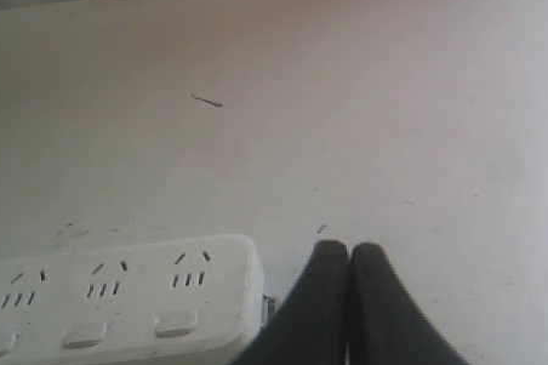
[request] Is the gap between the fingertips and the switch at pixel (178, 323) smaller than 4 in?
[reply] No.
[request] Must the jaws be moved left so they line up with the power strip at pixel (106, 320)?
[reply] Yes.
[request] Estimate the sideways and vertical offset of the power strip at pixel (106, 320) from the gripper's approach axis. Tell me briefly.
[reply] Move 4.4 in left and 4.4 in down.
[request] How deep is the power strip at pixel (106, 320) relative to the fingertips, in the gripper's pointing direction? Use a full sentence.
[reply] Measured along the approach axis, the fingertips are short of the power strip at pixel (106, 320) by 5.2 in.
